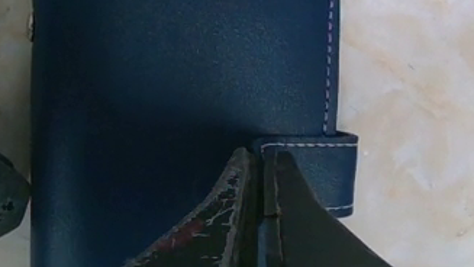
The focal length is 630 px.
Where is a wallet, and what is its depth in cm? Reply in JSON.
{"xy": [186, 51], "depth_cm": 14.8}
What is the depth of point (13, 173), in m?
0.14
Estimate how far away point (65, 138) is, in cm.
14.2
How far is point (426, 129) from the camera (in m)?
0.19
